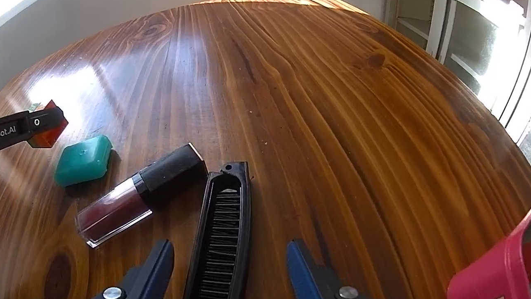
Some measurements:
Query: Does dragging the lip gloss tube rightward take it away from the middle of the image? Format: JSON
Result: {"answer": "no"}
Query: If an object sitting exactly at the photo's centre swapped places with the lip gloss tube, which way would the lip gloss tube move, right or left? Format: JSON
Result: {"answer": "right"}
